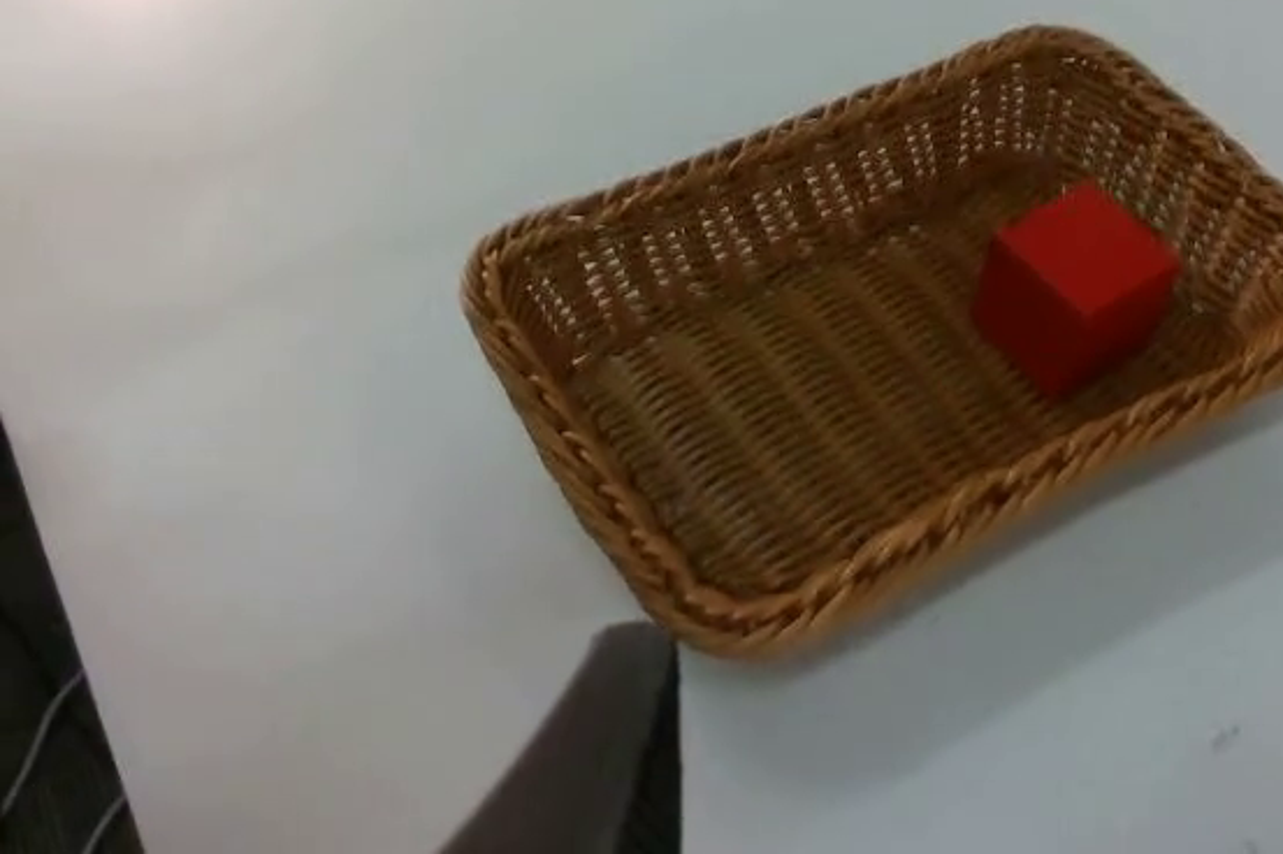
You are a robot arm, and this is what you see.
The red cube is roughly 6.9 centimetres across.
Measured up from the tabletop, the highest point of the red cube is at 6.8 centimetres.
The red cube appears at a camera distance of 49.9 centimetres.
